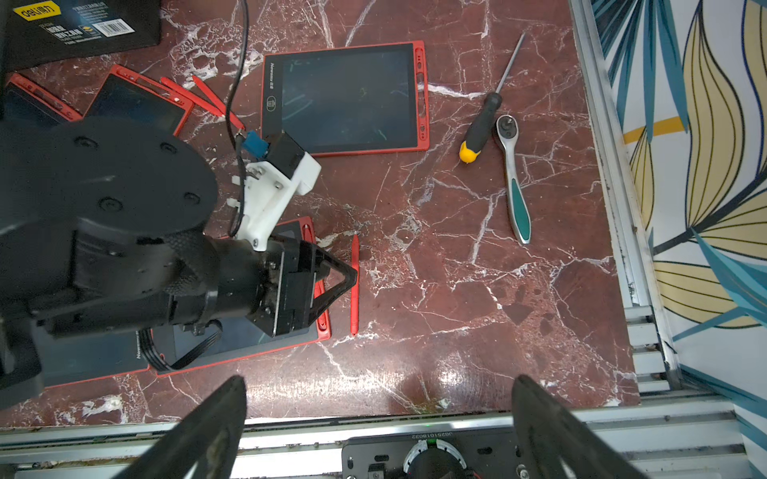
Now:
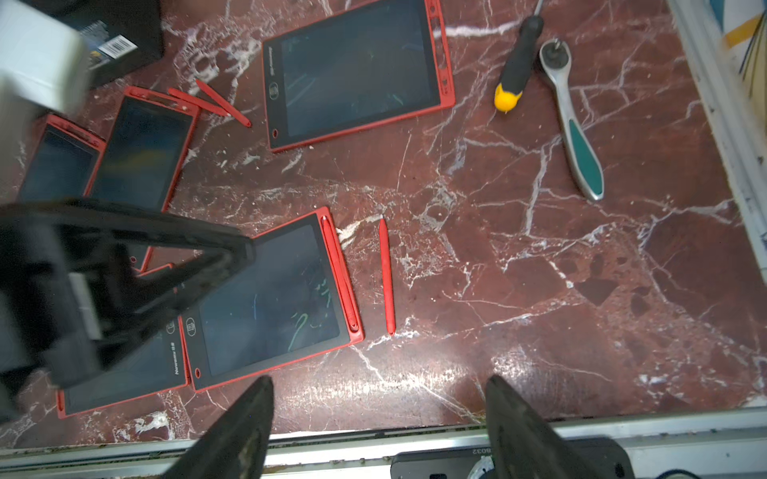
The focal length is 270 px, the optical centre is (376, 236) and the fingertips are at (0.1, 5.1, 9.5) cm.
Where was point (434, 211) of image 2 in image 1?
[402, 234]
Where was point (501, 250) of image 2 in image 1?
[452, 273]
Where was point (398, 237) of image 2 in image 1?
[369, 252]
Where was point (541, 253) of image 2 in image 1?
[481, 279]
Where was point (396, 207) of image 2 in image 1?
[370, 226]
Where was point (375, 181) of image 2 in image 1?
[355, 200]
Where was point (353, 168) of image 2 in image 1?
[337, 186]
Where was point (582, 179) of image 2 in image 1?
[516, 226]
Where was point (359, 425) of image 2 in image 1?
[317, 413]
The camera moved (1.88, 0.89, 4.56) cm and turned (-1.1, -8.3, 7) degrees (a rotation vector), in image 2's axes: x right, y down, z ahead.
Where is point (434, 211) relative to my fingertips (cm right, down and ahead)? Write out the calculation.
In image 1: (402, 234)
Lens distortion: small, but non-square pixels can throw off triangulation
Depth ≈ 28.3 cm
Right of the camera ≈ 6.0 cm
Down from the camera ≈ -2.4 cm
From the fingertips = (right, down, depth) − fingertips = (6.0, -2.4, 28.3) − (0.1, 5.1, 9.5) = (5.9, -7.5, 18.8) cm
If I closed now, would that point be between the fingertips? no
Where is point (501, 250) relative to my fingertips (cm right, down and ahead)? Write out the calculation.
In image 1: (452, 273)
Lens distortion: small
With the camera's turn undone = (452, 273) rotated by (1.1, 8.3, -7) degrees = (500, 257)
Disparity in y = 257 − 250 = 7 px, too small to triangulate
Depth ≈ 26.4 cm
Right of the camera = (x − centre x) × depth ÷ focal length = (501 − 376) × 26.4 ÷ 270 = 12.2 cm
Down from the camera = (y − centre y) × depth ÷ focal length = (250 − 236) × 26.4 ÷ 270 = 1.4 cm
From the fingertips = (right, down, depth) − fingertips = (12.2, 1.4, 26.4) − (0.1, 5.1, 9.5) = (12.1, -3.7, 16.9) cm
If I closed now, would that point be between the fingertips? no
